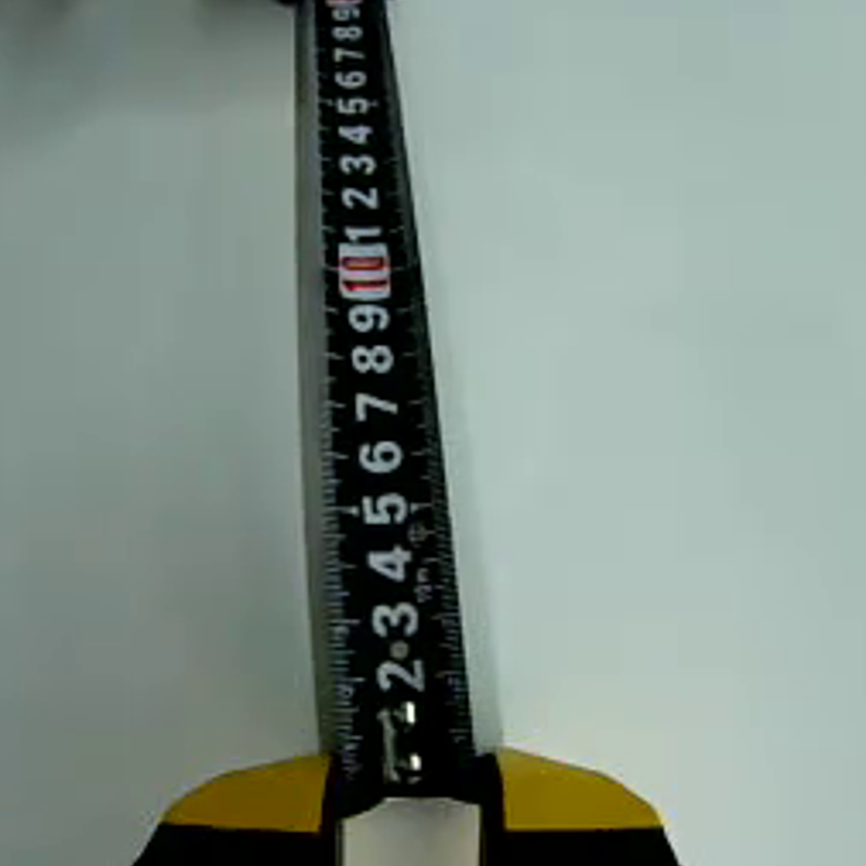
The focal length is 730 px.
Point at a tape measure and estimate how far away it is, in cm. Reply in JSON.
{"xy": [385, 552], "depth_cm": 12.1}
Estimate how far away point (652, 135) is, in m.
0.178
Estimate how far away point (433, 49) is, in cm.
19.0
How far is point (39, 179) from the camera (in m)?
0.177
